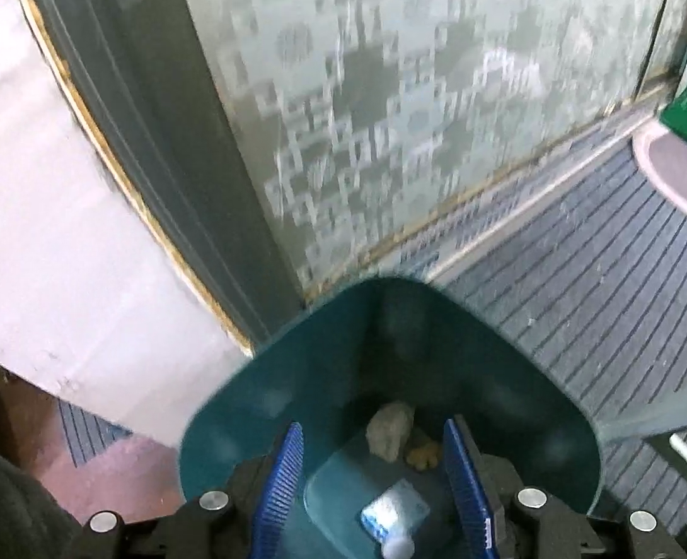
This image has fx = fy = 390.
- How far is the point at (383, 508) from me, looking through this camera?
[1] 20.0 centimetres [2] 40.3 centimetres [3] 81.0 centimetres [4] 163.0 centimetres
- 2
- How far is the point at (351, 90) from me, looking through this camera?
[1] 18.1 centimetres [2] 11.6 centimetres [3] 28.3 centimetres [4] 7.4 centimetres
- 3
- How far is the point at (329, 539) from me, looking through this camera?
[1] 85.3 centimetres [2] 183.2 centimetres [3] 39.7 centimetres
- 3
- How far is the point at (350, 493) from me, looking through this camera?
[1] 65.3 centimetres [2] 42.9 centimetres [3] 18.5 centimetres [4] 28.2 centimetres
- 2
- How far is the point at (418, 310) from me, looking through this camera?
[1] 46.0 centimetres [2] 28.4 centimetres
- 2
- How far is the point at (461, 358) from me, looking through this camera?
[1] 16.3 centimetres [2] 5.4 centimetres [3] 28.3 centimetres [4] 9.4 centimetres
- 3
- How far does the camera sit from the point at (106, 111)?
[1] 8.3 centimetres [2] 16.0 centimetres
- 2
